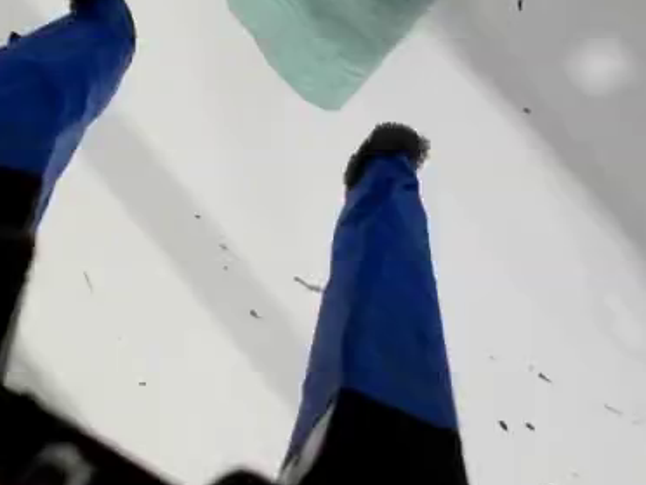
Assess if the point at column 217, row 327 is at a larger distance from the camera than the point at column 605, row 261. (Y/N) Y.
Assess if the point at column 577, row 56 is at a larger distance from the camera than the point at column 591, row 419. (Y/N) N.
Assess if the point at column 245, row 230 is at a larger distance from the camera than the point at column 440, row 221. (Y/N) Y.
Quick check: how far is the point at column 440, row 221 from the point at column 591, row 419? 2.8 inches.
